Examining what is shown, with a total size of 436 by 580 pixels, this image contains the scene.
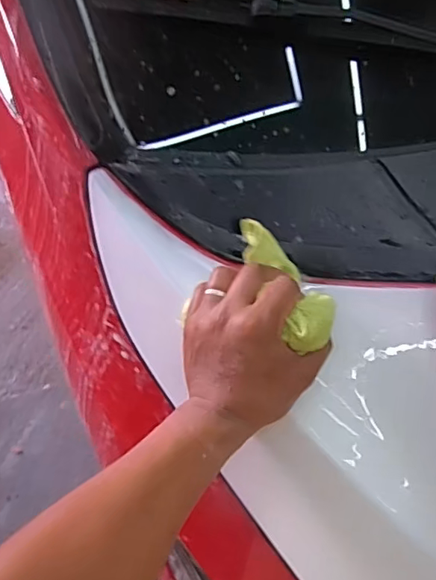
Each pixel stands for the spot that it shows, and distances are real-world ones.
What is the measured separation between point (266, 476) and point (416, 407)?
148mm

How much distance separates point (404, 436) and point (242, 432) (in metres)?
0.163

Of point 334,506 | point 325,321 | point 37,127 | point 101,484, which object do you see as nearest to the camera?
point 101,484

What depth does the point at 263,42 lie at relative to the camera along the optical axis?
0.533m

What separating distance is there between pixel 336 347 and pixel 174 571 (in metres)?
0.316

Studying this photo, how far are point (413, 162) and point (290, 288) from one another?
7.72 inches

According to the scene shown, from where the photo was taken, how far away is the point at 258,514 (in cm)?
45.3

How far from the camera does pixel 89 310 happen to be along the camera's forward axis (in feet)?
1.817

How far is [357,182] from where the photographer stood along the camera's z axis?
48.1 cm

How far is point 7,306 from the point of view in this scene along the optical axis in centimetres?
165.5

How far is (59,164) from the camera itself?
52.0 cm

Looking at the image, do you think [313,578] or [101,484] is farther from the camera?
[313,578]

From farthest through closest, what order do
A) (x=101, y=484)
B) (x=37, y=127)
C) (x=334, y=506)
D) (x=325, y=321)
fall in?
(x=37, y=127)
(x=334, y=506)
(x=325, y=321)
(x=101, y=484)

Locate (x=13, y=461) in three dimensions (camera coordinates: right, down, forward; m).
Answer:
(-0.565, 0.480, 1.442)

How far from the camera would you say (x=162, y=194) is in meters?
0.480

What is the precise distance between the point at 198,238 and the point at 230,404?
167mm

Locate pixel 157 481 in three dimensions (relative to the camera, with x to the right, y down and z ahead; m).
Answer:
(-0.040, 0.126, 0.329)

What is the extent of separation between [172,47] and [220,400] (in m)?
0.354

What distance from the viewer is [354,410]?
1.458ft

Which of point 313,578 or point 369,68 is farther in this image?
point 369,68

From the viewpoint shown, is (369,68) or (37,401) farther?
(37,401)

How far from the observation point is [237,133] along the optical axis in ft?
1.768

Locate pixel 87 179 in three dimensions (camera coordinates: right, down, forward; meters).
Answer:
(-0.115, -0.097, 0.495)
